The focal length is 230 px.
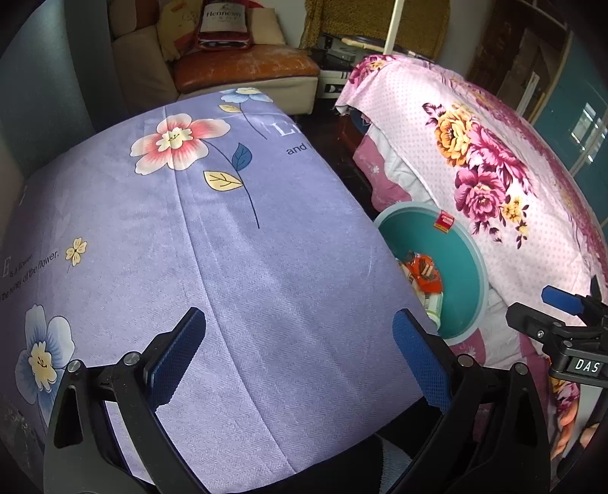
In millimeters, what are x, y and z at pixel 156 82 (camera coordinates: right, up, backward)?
(-534, 624, -597)

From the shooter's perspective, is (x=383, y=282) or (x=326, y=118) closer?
(x=383, y=282)

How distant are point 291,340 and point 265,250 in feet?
0.283

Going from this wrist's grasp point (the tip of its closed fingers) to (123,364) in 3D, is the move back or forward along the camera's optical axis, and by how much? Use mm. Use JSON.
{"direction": "back", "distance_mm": 71}

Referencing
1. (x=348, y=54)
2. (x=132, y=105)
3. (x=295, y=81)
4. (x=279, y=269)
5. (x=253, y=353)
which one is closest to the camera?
(x=253, y=353)

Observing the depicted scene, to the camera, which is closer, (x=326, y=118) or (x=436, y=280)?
(x=436, y=280)

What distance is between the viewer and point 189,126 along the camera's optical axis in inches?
12.50

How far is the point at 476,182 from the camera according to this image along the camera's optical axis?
0.356 meters

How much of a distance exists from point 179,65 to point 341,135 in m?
0.817

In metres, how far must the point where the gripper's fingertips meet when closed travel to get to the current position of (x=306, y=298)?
0.071

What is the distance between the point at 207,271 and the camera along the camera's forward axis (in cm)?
20.4

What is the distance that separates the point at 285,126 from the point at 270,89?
71.7 centimetres

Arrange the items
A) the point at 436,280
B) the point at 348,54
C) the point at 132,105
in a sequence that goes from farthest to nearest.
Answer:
the point at 348,54
the point at 132,105
the point at 436,280

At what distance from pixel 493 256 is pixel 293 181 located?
420 millimetres

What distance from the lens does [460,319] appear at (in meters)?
0.310

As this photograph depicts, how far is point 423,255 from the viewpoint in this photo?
0.386m

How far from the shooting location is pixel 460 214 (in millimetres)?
409

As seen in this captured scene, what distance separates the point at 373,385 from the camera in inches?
6.55

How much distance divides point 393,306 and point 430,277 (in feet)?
0.706

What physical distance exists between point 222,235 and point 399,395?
0.743ft

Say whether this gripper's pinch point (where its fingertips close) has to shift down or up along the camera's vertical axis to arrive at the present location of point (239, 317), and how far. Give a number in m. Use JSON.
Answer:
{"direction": "down", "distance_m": 0.025}

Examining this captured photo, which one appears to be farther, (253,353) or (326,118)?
(326,118)

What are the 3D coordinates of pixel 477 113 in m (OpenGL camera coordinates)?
(0.452, 0.335, -0.383)

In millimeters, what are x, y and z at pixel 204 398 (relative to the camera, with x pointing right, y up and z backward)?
(-75, -121, -148)

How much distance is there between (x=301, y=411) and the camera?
0.152 meters

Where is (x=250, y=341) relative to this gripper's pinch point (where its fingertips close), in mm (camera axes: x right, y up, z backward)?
(-38, -43, -47)

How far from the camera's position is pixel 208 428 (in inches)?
5.29
